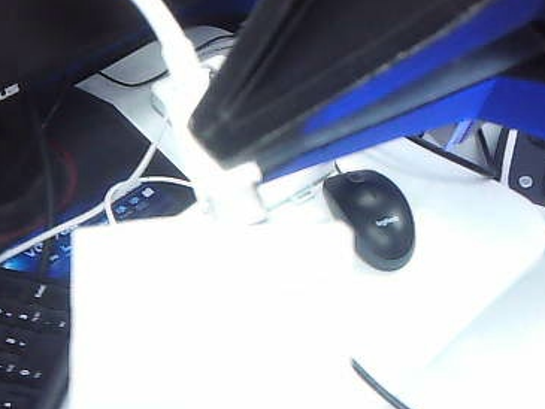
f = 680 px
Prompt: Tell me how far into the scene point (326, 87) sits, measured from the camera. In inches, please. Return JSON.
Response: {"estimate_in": 3.8}

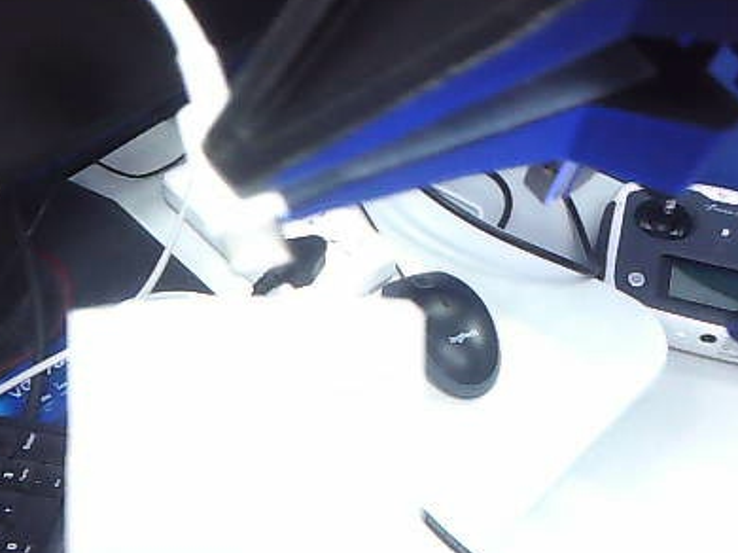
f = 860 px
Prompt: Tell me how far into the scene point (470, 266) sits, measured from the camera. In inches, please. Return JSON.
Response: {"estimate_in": 25.5}

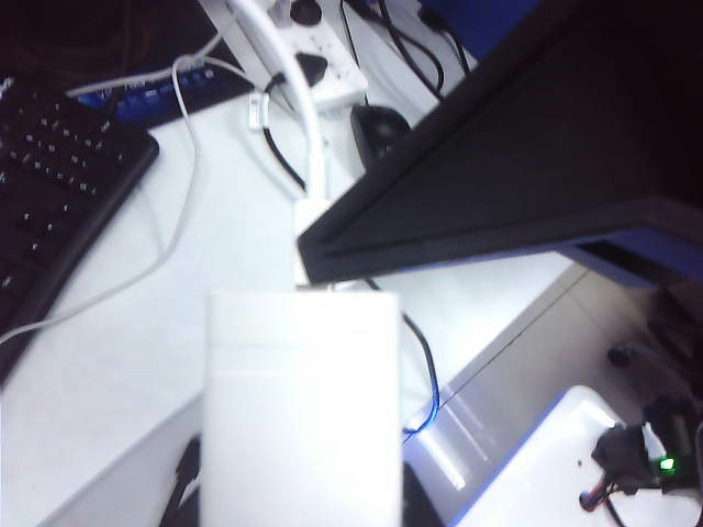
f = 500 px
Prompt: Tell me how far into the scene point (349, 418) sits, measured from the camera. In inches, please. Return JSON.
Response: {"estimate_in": 3.3}

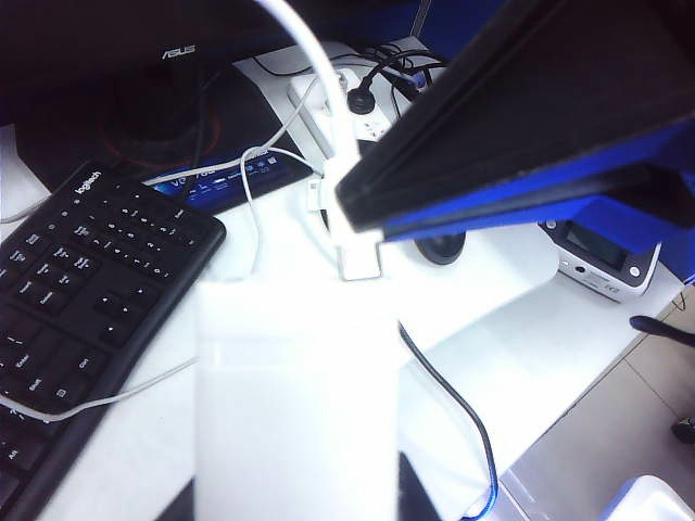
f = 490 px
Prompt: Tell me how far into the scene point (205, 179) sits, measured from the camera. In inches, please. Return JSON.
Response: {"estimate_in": 20.0}

